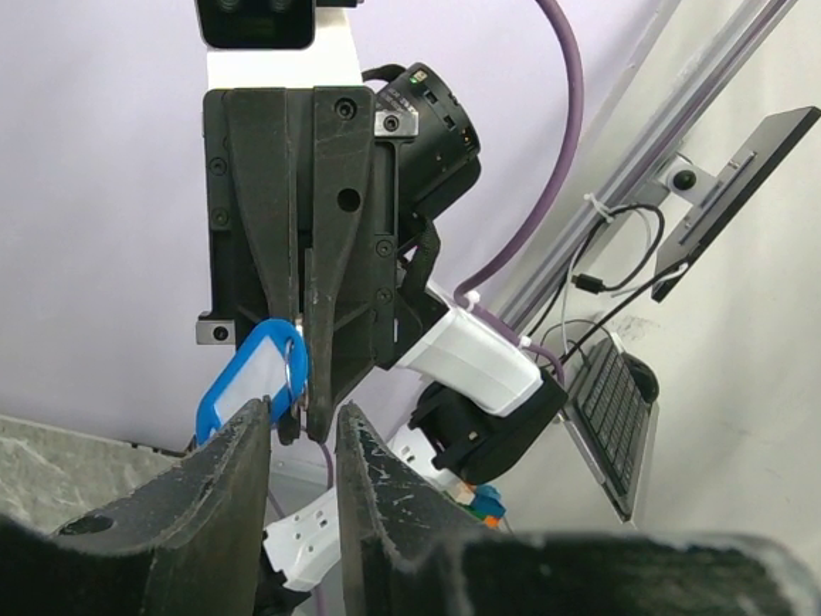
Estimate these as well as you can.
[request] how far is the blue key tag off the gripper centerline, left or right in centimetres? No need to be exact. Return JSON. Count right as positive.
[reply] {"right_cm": -1}
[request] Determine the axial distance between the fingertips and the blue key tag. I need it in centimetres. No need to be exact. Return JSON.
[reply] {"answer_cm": 1}
